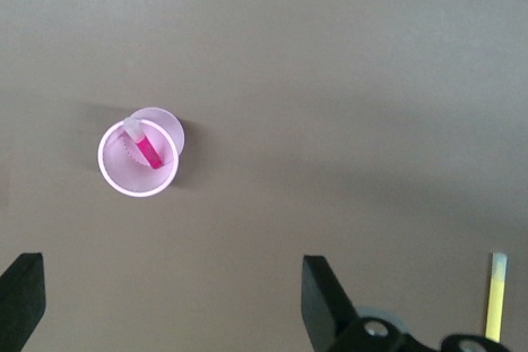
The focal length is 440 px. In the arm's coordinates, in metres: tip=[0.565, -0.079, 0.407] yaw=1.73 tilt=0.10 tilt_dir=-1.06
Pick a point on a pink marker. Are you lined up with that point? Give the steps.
Pink marker: at (133, 129)
Spot straight below the gripper: (221, 126)
Offset right in the picture ≈ -0.088 m
Offset up in the picture ≈ 0.013 m
Picture right, in the arm's axes = (cos(yaw), sin(yaw)) = (cos(1.73), sin(1.73)) = (-0.159, 0.987)
Picture up, in the arm's axes = (-sin(yaw), cos(yaw)) = (-0.987, -0.159)
Move = offset right × picture right + offset up × picture up = -0.088 × (-0.159, 0.987) + 0.013 × (-0.987, -0.159) = (0.001, -0.089) m
Goal = tip + move = (0.565, -0.079) + (0.001, -0.089) = (0.566, -0.168) m
Length of the move = √(0.001² + (-0.089)²) = 0.089 m
Lined up (within 0.02 m)? 0.089 ≥ 0.02, so no
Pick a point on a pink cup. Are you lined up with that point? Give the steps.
Pink cup: at (126, 169)
Spot straight below the gripper: (221, 126)
Offset right in the picture ≈ -0.117 m
Offset up in the picture ≈ -0.046 m
Picture right, in the arm's axes = (cos(yaw), sin(yaw)) = (cos(1.73), sin(1.73)) = (-0.159, 0.987)
Picture up, in the arm's axes = (-sin(yaw), cos(yaw)) = (-0.987, -0.159)
Move = offset right × picture right + offset up × picture up = -0.117 × (-0.159, 0.987) + (-0.046) × (-0.987, -0.159) = (0.064, -0.108) m
Goal = tip + move = (0.565, -0.079) + (0.064, -0.108) = (0.629, -0.187) m
Length of the move = √(0.064² + (-0.108)²) = 0.126 m
Lined up (within 0.02 m)? 0.126 ≥ 0.02, so no
